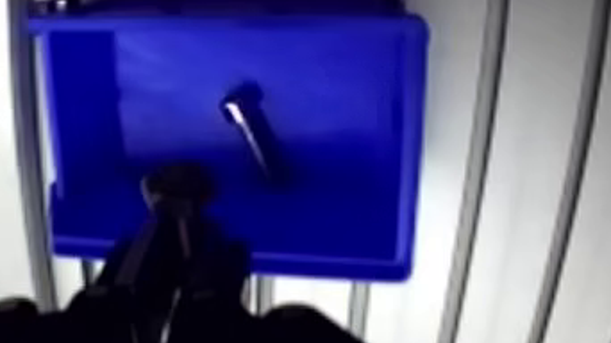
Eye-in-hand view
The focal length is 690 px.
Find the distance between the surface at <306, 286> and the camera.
356 mm

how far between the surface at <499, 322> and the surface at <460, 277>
33 mm

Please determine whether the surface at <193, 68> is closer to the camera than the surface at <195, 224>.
nope

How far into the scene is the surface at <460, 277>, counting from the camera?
353 mm

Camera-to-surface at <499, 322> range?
351 mm

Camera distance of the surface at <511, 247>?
335 mm

